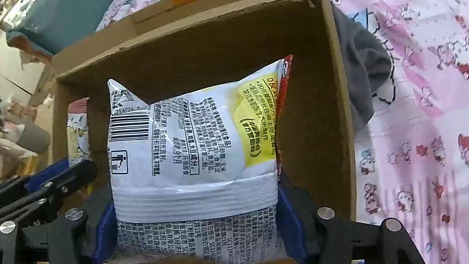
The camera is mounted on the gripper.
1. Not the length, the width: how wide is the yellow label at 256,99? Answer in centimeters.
1.7 cm
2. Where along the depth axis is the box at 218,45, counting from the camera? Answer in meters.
0.181 m
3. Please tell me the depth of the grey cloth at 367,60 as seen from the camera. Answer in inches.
7.9 in
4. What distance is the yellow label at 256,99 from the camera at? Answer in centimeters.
10.2 cm
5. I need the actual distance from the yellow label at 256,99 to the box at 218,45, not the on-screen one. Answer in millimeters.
90 mm
